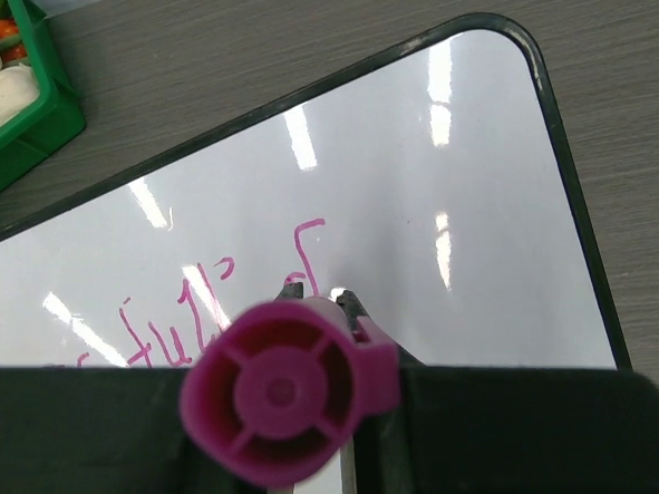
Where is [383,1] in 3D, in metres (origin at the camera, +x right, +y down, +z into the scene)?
(0.050, -0.228, 0.403)

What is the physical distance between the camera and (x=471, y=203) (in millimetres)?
175

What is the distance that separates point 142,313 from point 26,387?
18.7 cm

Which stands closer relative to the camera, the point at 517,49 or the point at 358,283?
the point at 517,49

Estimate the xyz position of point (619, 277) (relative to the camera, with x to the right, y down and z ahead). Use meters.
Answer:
(0.193, 0.020, 0.289)

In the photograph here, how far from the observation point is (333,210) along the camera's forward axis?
0.18 m

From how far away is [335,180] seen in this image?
0.18 m

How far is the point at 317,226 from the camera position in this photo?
0.18 m

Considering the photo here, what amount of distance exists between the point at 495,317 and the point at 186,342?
142mm

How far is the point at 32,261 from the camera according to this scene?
0.21 meters

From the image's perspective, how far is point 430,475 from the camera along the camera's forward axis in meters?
0.03

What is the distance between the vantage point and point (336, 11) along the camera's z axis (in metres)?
0.41

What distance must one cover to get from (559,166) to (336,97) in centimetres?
9.0

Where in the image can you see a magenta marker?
(287, 396)

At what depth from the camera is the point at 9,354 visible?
22.4 cm

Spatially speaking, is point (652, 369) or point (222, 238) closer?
point (222, 238)

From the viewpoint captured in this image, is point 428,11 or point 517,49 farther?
point 428,11

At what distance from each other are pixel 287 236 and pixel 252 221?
1.6 centimetres
